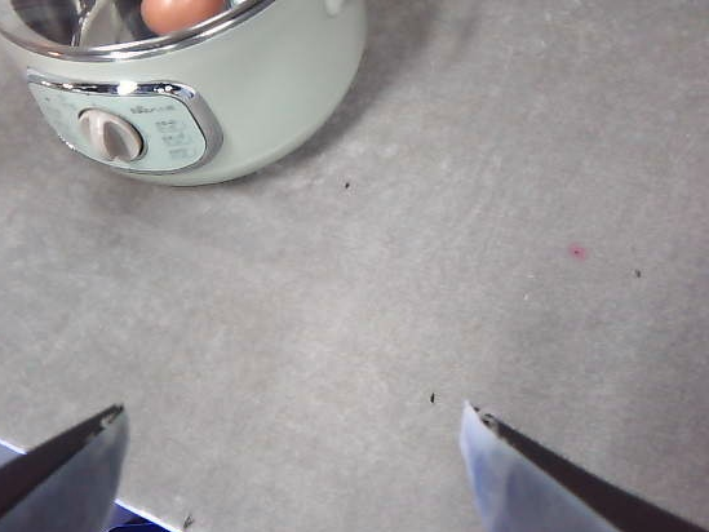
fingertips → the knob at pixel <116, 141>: 27.9cm
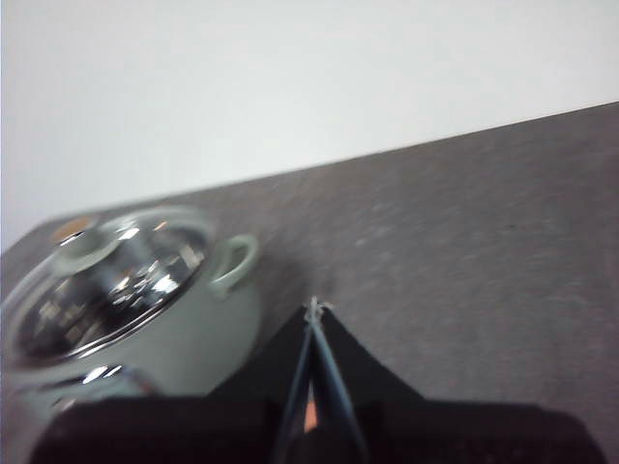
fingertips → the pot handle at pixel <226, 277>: 27.6cm
